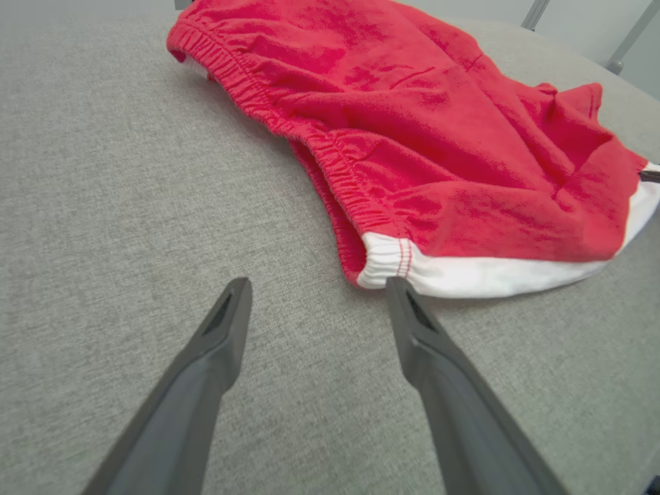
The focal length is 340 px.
Of the point at 383,108 and the point at 529,388, the one in front from the camera's view is the point at 529,388.
Of the point at 301,313 and the point at 317,227, the one in front from the camera's view is the point at 301,313.
Of the point at 579,408 and the point at 511,156, the one in front from the camera's view is the point at 579,408.
The photo places the point at 292,207 at a depth of 0.159m.
As the crow flies, the point at 529,388 to the point at 579,408 is 0.024m.
